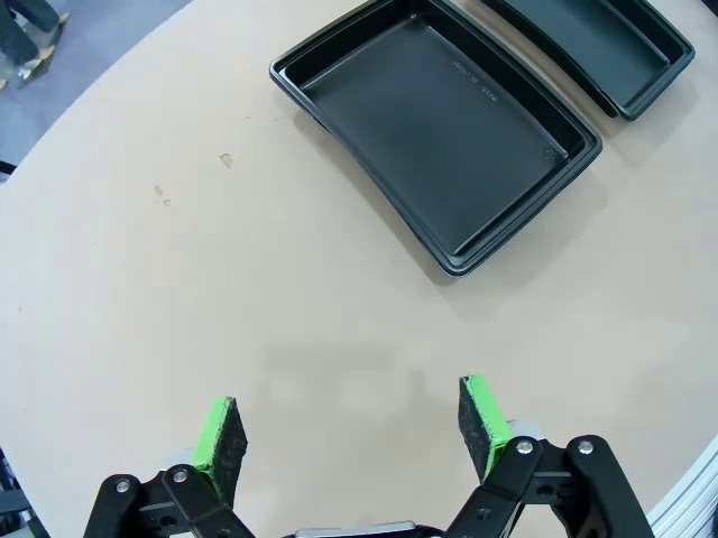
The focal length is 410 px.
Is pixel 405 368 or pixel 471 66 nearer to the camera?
pixel 405 368

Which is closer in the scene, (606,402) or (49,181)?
(606,402)

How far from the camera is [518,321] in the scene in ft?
0.782

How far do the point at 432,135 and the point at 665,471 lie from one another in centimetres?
30.1

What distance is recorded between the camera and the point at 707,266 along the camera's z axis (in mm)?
228

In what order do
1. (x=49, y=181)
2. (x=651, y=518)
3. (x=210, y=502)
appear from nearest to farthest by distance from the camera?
(x=210, y=502), (x=651, y=518), (x=49, y=181)

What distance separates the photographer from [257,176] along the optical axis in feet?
0.878

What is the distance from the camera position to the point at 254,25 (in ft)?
0.955

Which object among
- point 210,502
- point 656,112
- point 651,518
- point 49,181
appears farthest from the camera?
point 49,181

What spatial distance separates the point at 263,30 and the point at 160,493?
331mm

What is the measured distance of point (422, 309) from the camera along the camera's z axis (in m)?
0.245

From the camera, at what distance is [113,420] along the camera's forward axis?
25.1 cm

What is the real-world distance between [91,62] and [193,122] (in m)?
1.699

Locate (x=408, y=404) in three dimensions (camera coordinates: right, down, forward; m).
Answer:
(0.031, 0.079, 0.237)

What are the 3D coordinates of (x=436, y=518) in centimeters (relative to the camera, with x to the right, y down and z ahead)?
(5.1, 15.6, 22.3)

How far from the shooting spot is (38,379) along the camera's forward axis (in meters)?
0.262

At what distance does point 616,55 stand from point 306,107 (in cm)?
26.4

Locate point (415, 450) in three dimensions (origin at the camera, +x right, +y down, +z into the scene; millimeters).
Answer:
(36, 108, 232)

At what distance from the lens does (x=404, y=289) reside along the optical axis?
24.8cm

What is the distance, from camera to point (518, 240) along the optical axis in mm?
246

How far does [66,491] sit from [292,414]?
229 millimetres

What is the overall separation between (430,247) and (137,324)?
0.681 ft

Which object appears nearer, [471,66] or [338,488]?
[338,488]
